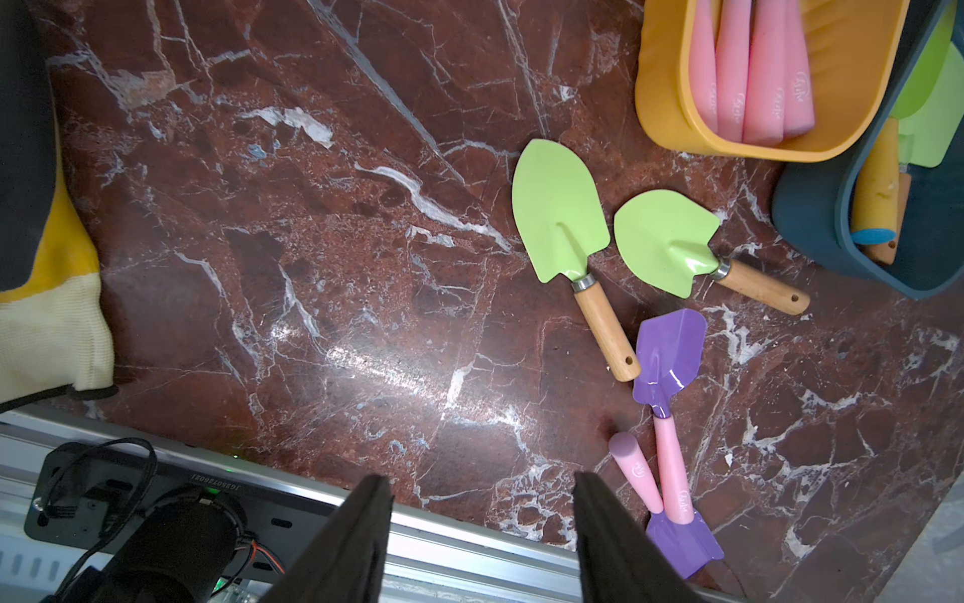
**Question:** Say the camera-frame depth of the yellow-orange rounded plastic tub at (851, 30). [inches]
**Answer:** 9.6 in.

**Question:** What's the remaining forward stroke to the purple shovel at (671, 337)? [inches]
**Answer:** 7.5 in.

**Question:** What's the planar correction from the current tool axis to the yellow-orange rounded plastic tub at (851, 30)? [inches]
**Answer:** 10.6 in to the right, 5.5 in up.

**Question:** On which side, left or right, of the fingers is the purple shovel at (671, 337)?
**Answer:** Right.

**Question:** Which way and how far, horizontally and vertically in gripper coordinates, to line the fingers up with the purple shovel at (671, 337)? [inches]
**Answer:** 6.6 in to the right, 2.9 in down.

